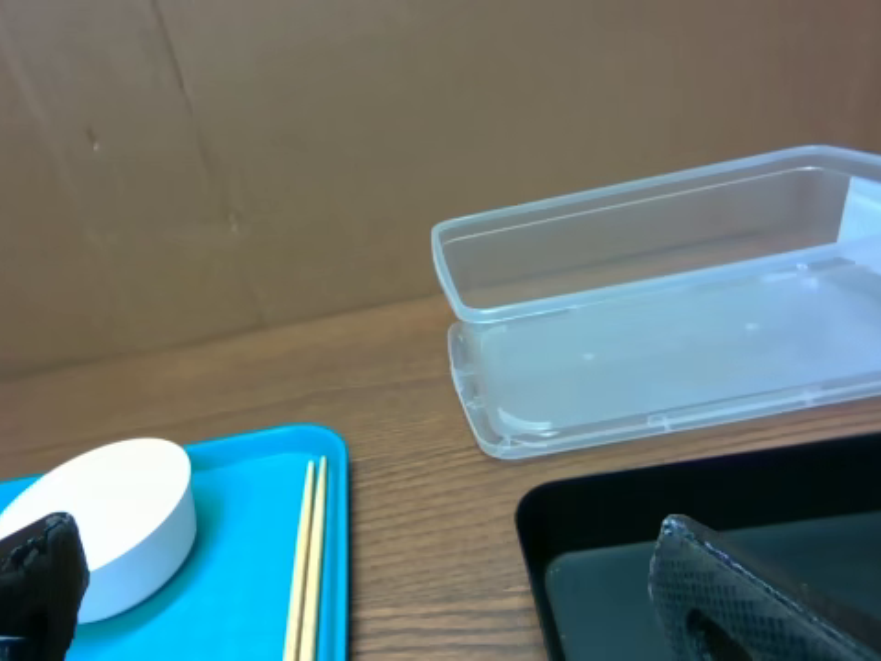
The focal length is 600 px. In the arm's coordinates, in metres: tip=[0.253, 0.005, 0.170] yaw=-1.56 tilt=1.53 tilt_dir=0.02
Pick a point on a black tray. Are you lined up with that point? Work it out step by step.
Black tray: at (874, 483)
Going straight down, the gripper lands: below the picture
Offset right in the picture ≈ 0.211 m
Offset up in the picture ≈ 0.152 m
Picture right, in the arm's axes = (cos(yaw), sin(yaw)) = (cos(-1.56), sin(-1.56)) = (0.011, -1.000)
Picture up, in the arm's axes = (-sin(yaw), cos(yaw)) = (1.000, 0.011)
Move = offset right × picture right + offset up × picture up = 0.211 × (0.011, -1.000) + 0.152 × (1.000, 0.011) = (0.154, -0.209) m
New position = tip + move = (0.253, 0.005) + (0.154, -0.209) = (0.407, -0.204) m
Distance to move = √(0.154² + (-0.209)²) = 0.260 m
Lined up (within 0.02 m)? 0.260 ≥ 0.02, so no
